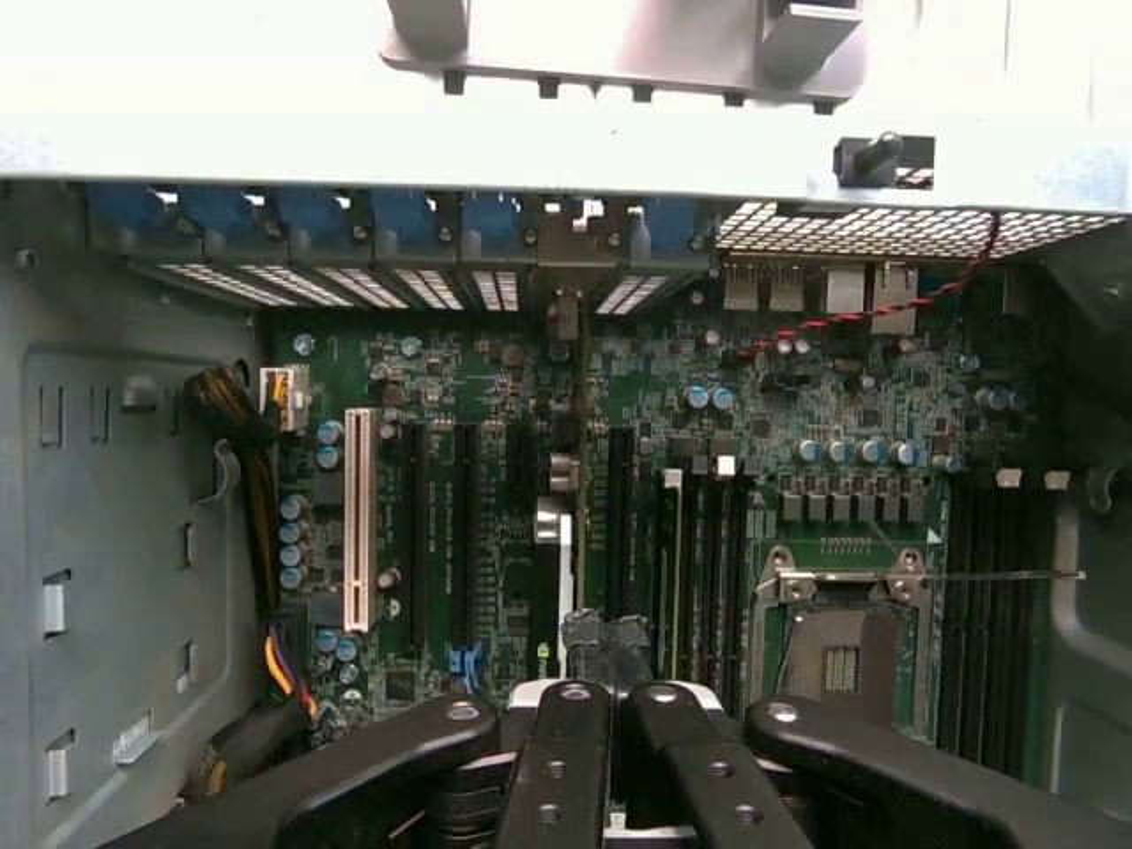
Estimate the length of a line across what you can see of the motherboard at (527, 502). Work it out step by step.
True span ≈ 27.4 cm
Opposite edges: (281, 504), (951, 500)
Span in pixels = √((951 − 281)² + (504 − 500)²) = 670 px
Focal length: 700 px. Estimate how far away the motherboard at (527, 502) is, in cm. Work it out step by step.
Depth = focal length × true span ÷ span in pixels = 700 × 27.4 ÷ 670 = 28.6 cm
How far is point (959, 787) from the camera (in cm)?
8.2
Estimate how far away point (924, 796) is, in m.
0.08
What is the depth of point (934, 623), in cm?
29.3
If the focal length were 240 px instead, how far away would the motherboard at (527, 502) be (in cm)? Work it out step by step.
Depth = focal length × true span ÷ span in pixels = 240 × 27.4 ÷ 670 = 9.8 cm
